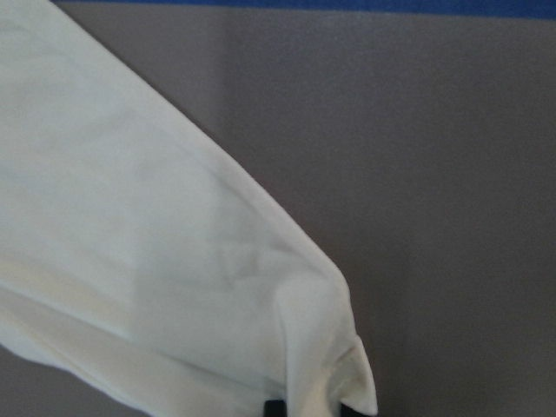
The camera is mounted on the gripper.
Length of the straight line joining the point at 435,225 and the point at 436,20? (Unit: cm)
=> It's about 7.1 cm.
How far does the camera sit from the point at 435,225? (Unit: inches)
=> I'd estimate 5.6 in.
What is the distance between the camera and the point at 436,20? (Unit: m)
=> Approximately 0.139 m.
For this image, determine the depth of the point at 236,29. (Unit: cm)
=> Depth: 14.5 cm.
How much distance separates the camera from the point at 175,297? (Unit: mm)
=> Maybe 153 mm.
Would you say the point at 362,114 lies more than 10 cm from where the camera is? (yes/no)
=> yes
